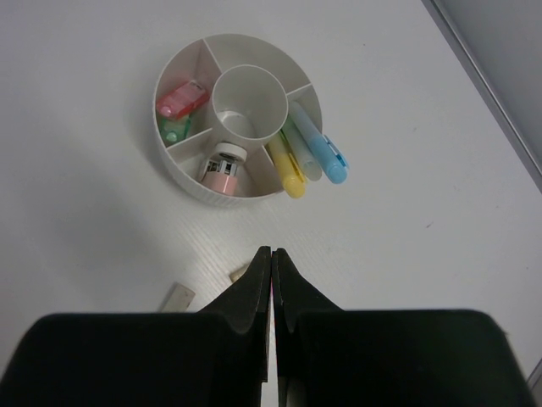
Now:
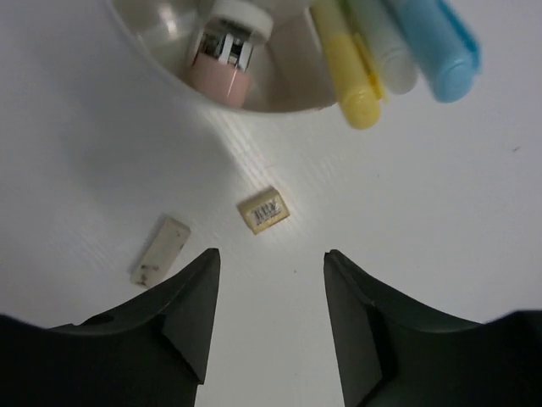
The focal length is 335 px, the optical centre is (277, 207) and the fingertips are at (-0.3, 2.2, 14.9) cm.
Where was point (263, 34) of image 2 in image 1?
[242, 159]
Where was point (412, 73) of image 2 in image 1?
[319, 170]
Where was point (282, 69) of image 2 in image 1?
[253, 178]
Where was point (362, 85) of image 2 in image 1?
[292, 175]
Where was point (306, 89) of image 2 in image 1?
[267, 185]
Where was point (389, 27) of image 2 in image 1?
[305, 150]
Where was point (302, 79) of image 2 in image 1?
[265, 180]
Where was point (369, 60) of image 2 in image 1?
[296, 164]
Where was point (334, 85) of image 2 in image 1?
[280, 178]
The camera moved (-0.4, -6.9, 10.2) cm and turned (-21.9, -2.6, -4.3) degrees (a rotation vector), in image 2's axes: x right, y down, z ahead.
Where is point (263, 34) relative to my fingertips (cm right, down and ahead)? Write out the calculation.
Same point in image 1: (242, 159)
Lens distortion: small, but the parallax is too slight for a reliable depth
Estimated depth ≈ 13.8 cm
Right of the camera = (x − centre x) × depth ÷ focal length = (263 − 277) × 13.8 ÷ 335 = -0.6 cm
Down from the camera = (y − centre y) × depth ÷ focal length = (34 − 207) × 13.8 ÷ 335 = -7.1 cm
From the fingertips = (right, down, depth) − fingertips = (-0.6, -7.1, 13.8) − (-0.3, 2.2, 14.9) = (-0.3, -9.3, -1.1) cm
Between the fingers? no
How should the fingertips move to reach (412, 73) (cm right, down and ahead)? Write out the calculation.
Same point in image 1: (319, 170)
Lens distortion: small
Corrected for the turn = (319, 170) rotated by (21.9, 2.6, 4.3) degrees = (349, 31)
Shift in x = 349 − 412 = -63 px
Pixels from centre = 349 − 277 = 72 px
Depth = (focal length × move right − pixels from centre × move ahead) ÷ shift = (335 × (-0.4) − 72 × 10.2) ÷ (-63) = (-134 − 734.4) ÷ (-63) = -868.4 ÷ (-63) = 13.8 cm
Right of the camera ≈ 5.7 cm
Down from the camera ≈ -5.6 cm
From the fingertips = (right, down, depth) − fingertips = (5.7, -5.6, 13.8) − (-0.3, 2.2, 14.9) = (6.0, -7.8, -1.1) cm
Between the fingers? no
